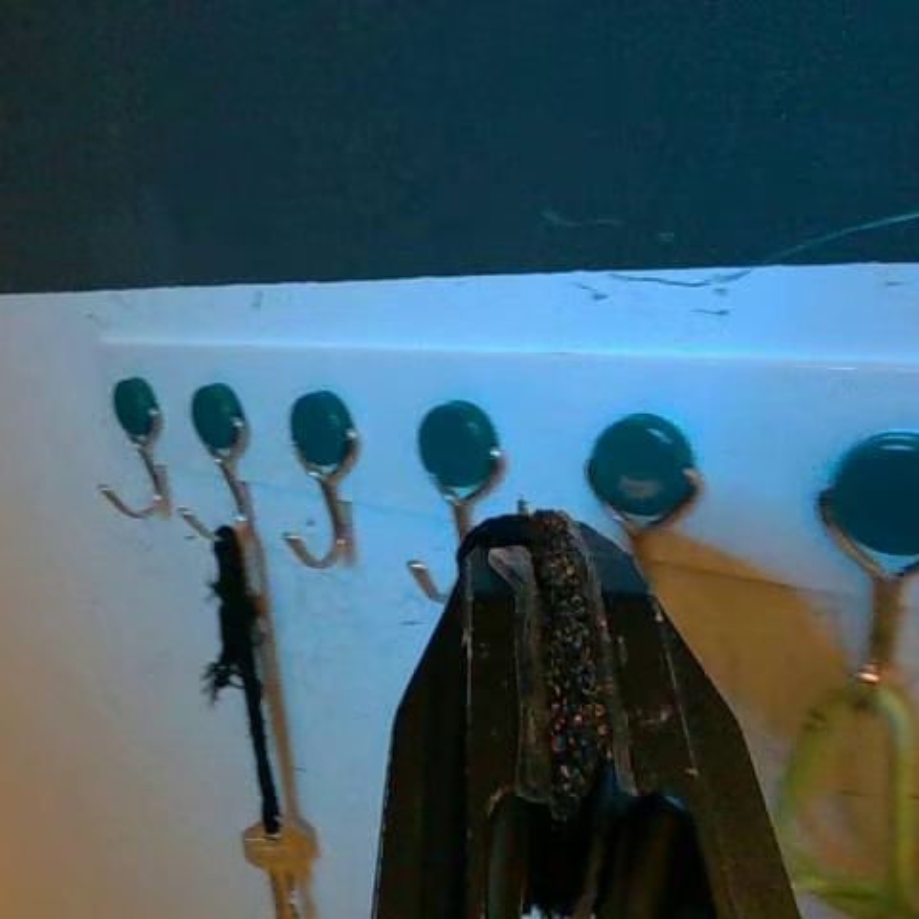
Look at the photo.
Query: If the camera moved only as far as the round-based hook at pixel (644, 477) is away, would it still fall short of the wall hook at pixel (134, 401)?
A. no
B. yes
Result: B
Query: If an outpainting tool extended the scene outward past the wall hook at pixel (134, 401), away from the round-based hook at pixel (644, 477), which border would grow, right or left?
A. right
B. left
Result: B
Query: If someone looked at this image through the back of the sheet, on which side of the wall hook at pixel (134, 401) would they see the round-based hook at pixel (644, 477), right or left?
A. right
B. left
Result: B
